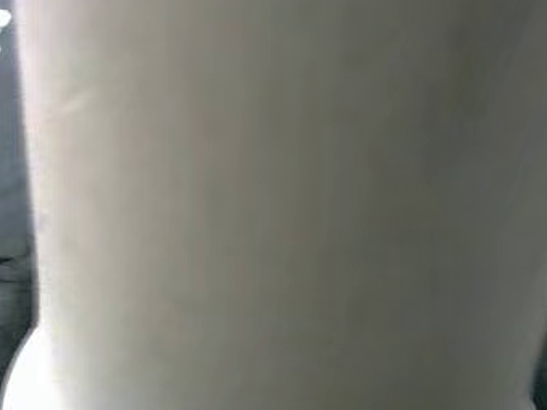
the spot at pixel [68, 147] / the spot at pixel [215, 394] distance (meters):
0.023
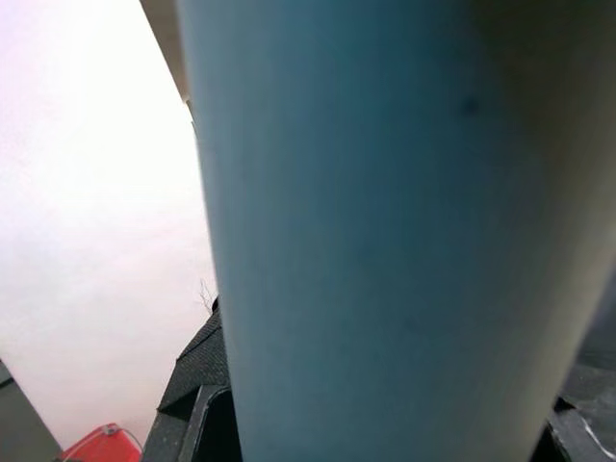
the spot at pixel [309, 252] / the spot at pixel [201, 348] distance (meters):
0.037
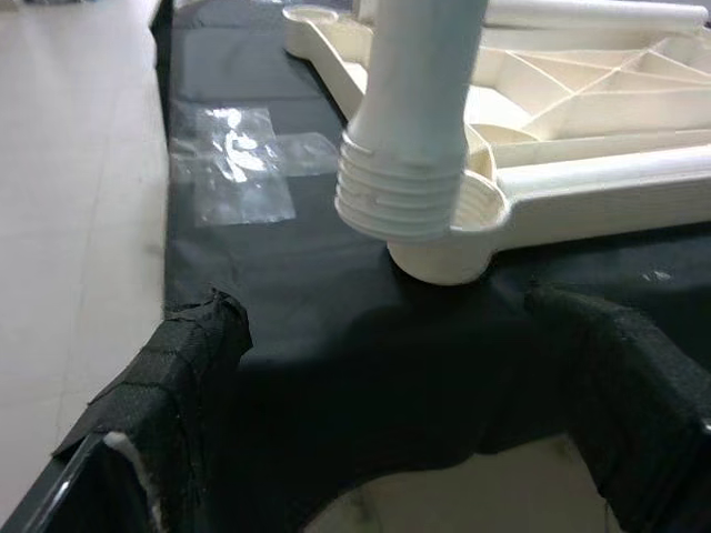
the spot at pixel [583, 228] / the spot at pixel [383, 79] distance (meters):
0.146
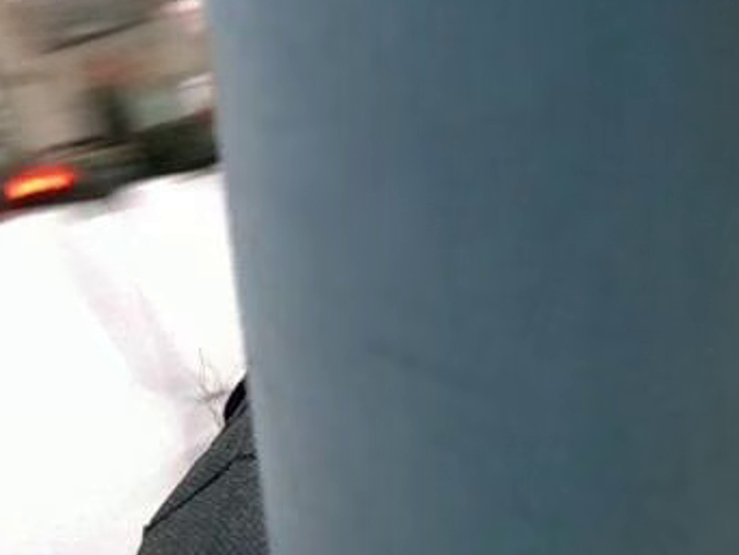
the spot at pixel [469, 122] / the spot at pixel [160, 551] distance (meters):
0.048
